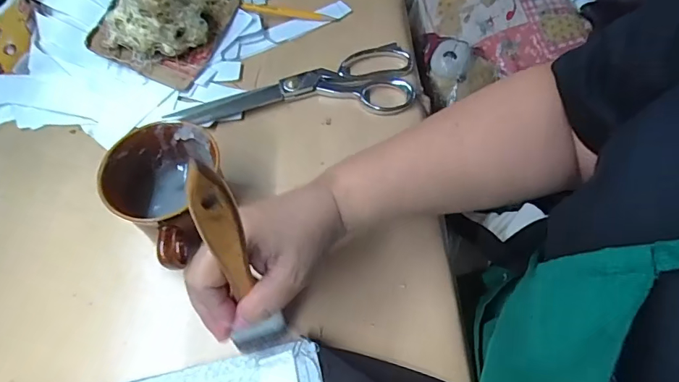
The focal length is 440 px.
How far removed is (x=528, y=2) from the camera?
515mm

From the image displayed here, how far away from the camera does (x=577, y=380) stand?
6.25 inches

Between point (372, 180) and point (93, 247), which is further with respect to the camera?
point (93, 247)

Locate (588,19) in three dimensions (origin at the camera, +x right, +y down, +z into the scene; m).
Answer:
(0.284, -0.196, 0.504)

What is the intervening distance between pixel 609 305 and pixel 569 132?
0.461ft

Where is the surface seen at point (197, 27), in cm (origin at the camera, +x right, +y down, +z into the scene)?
(-14.0, -16.2, 43.7)

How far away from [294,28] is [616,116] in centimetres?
34.4

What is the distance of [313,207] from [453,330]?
14.3cm

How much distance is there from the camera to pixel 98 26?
17.39 inches

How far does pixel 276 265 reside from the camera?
10.41 inches

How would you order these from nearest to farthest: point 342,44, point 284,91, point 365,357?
point 365,357 < point 284,91 < point 342,44

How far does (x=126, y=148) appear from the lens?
0.35 metres

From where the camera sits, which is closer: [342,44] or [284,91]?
[284,91]

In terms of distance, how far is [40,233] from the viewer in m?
0.38

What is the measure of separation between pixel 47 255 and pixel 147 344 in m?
0.13

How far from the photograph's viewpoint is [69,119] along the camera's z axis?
432 millimetres

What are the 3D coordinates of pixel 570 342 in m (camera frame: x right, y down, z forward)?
(0.091, 0.060, 0.174)

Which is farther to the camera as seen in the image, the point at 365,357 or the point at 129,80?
the point at 129,80

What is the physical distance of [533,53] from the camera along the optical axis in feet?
1.63

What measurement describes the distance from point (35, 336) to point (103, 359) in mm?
63

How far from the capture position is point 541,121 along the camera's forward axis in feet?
0.91

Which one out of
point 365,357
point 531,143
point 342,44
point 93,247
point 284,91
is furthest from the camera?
point 342,44

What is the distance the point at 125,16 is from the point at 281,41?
0.15 m
